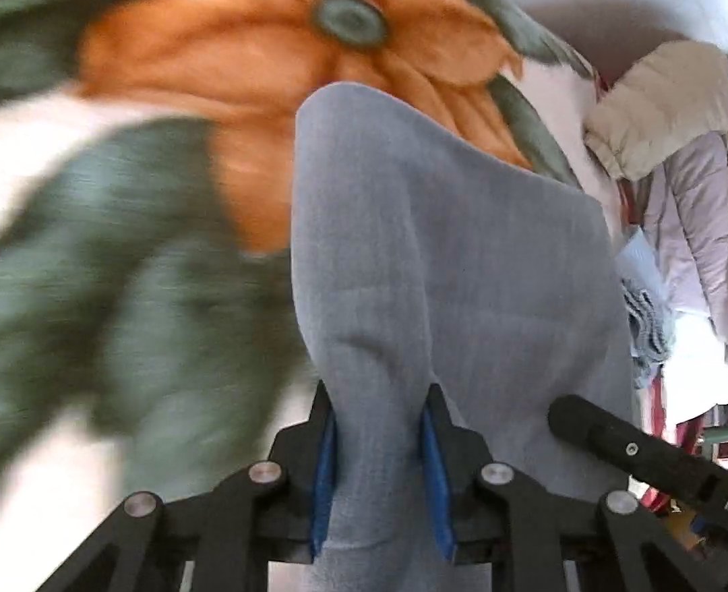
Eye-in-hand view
**Estimate depth: the floral blanket seen at (56, 232).
[a] 8.5 cm [b] 15.3 cm [c] 4.7 cm**
[b] 15.3 cm

**How far would I have to move to get from the grey pants seen at (446, 258) to the floral blanket seen at (56, 232) in a straight line?
[a] 17.4 cm [b] 36.1 cm [c] 8.4 cm**
[a] 17.4 cm

**Of the grey pants seen at (446, 258) and the spot at (679, 321), which one is farther from the camera?
[a] the grey pants seen at (446, 258) [b] the spot at (679, 321)**
[b] the spot at (679, 321)

**Compare the depth of the spot at (180, 419) and the spot at (374, 189). Which is farther?
[a] the spot at (180, 419) [b] the spot at (374, 189)**
[a] the spot at (180, 419)

